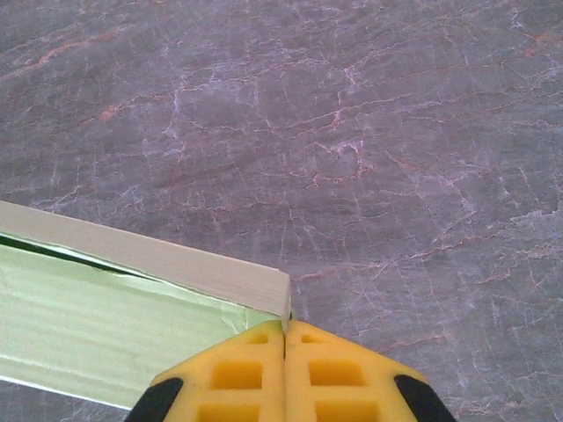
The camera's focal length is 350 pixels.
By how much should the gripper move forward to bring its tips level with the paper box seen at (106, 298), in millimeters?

19 mm

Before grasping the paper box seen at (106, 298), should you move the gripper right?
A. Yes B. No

B

